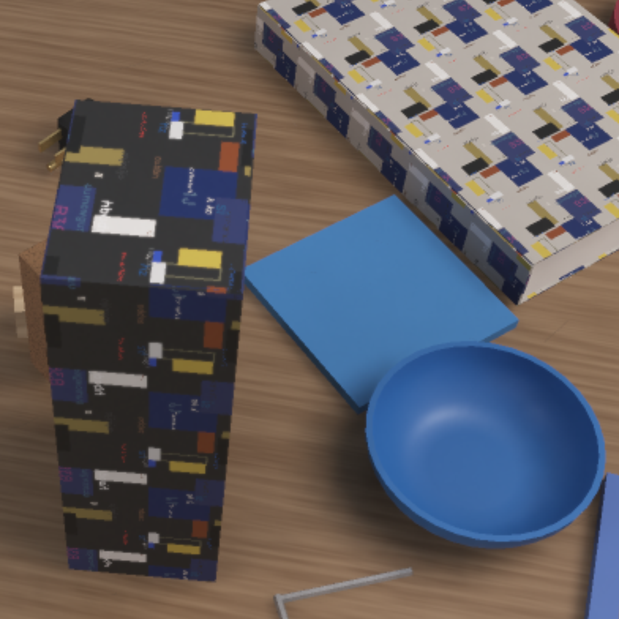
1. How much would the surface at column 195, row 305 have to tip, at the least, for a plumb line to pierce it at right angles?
Approximately 90 degrees
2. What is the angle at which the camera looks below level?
Approximately 51 degrees
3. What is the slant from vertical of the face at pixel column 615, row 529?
Approximately 90 degrees
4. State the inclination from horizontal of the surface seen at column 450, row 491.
Approximately 0 degrees
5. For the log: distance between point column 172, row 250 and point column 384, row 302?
Approximately 10.5 in
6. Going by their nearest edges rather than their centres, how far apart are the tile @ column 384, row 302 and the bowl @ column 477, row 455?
Approximately 0.5 in
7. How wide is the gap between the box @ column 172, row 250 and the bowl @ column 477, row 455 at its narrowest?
Approximately 2.4 in
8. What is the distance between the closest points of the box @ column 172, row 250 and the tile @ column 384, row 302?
Approximately 2.3 in
